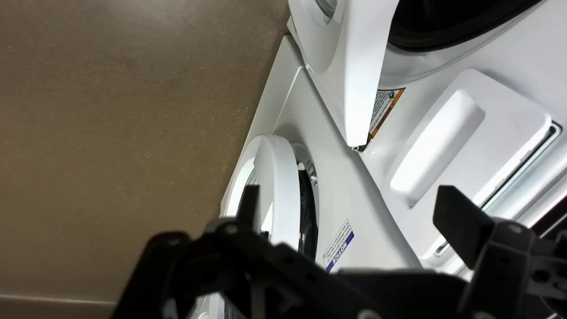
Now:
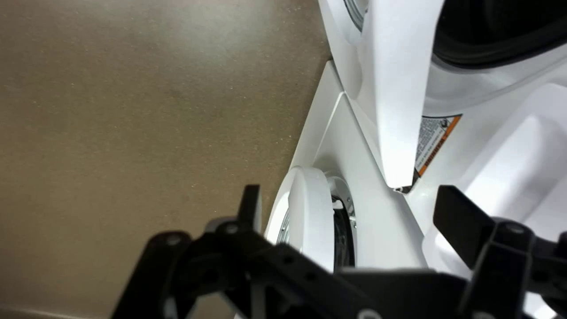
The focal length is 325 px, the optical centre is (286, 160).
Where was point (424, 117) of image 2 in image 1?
[378, 90]
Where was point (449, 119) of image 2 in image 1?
[395, 92]
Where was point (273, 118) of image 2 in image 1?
[231, 89]
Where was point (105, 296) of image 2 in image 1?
[52, 272]
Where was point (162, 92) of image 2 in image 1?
[114, 59]
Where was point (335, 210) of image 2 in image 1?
[298, 172]
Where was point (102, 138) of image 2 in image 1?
[46, 106]
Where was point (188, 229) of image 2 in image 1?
[143, 201]
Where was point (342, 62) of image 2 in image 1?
[308, 40]
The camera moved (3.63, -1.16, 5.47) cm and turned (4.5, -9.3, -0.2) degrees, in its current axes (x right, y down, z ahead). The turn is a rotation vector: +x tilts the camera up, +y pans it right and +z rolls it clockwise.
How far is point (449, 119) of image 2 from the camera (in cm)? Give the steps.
In image 1: (395, 92)
Lens distortion: small
With the camera's turn undone = (395, 92) rotated by (-4.5, 9.3, 0.2) degrees = (456, 115)
Disparity in x = 456 - 449 = 7 px, too small to triangulate
Estimated depth ≈ 28.9 cm
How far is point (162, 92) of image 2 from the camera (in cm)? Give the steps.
In image 1: (114, 59)
Lens distortion: small
With the camera's turn undone = (114, 59) rotated by (-4.5, 9.3, 0.2) degrees = (180, 92)
Disparity in x = 180 - 162 = 18 px
Pixels from centre = 180 - 286 = -106 px
Depth = (focal length * move right - pixels from centre * move ahead) / disparity = (325 * 3.63 - (-106) * 5.47) / 18 = (1179.75 - (-579.82)) / 18 = 1759.57 / 18 = 97.8 cm
